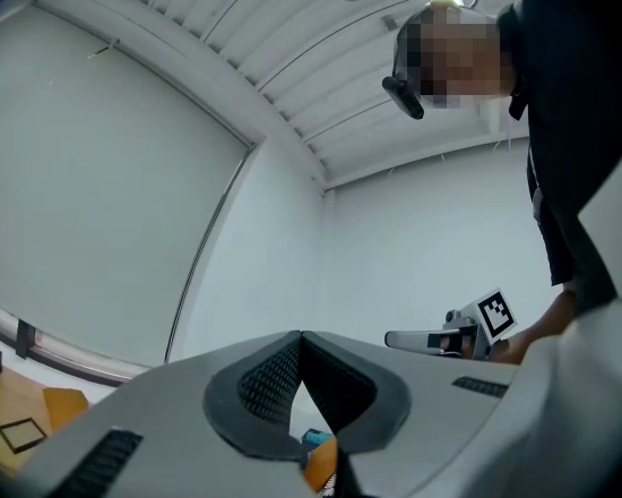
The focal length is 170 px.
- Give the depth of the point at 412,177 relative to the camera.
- 1.57 m
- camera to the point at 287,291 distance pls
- 1.38 m
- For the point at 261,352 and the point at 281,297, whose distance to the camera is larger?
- the point at 281,297
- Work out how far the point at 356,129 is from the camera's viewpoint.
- 1.53 m
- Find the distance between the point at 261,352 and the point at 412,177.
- 2.01 m
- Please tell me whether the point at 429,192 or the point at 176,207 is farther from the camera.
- the point at 429,192
